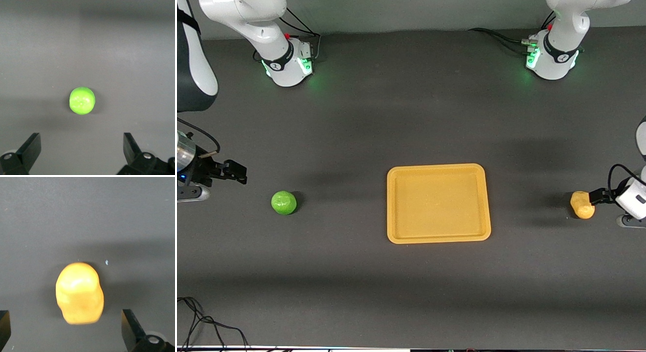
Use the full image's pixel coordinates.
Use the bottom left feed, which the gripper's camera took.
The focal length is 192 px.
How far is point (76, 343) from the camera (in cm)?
29.3
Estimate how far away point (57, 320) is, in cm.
28.8
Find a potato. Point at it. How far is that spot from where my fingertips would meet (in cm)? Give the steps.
Where the fingertips would meet: at (66, 322), depth ≈ 16.4 cm
Potato: at (79, 293), depth ≈ 21.8 cm
Forward = object depth − fingertip depth = 21.8 − 16.4 = 5.4 cm
Right of the fingertips ≈ 1.1 cm
Down from the fingertips ≈ -1.3 cm
Distance = √(forward² + right² + down²) = √(5.4² + 1.1² + (-1.3)²) = 5.7 cm
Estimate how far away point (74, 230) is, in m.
0.270
